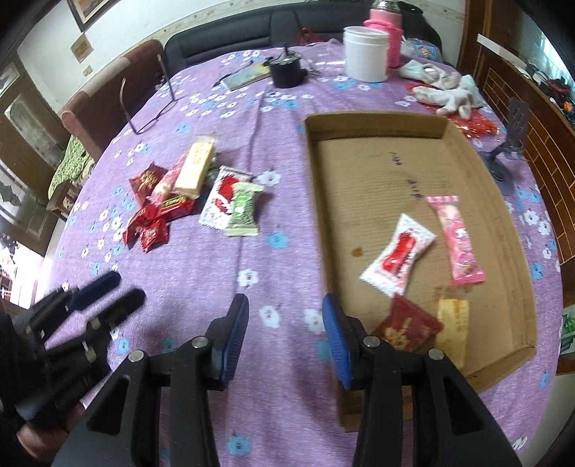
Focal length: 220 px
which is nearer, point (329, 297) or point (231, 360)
point (231, 360)

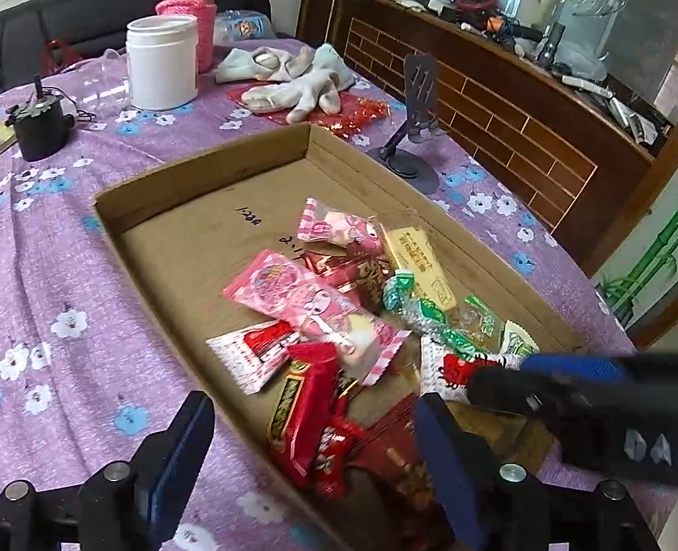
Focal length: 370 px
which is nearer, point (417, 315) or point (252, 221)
point (417, 315)

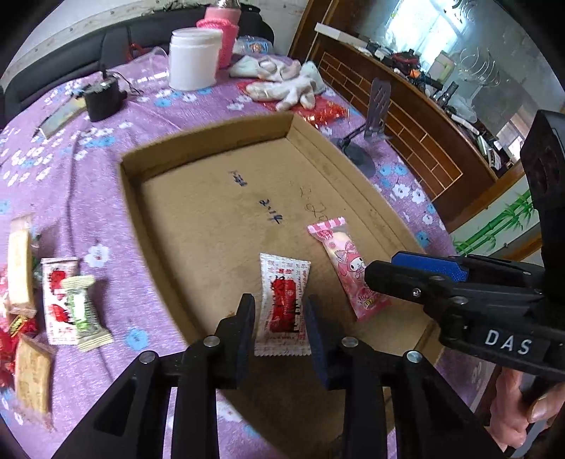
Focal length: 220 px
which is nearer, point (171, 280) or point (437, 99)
point (171, 280)

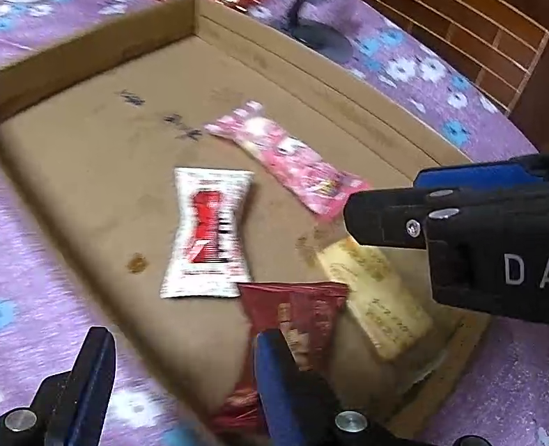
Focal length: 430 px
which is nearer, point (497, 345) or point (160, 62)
point (497, 345)

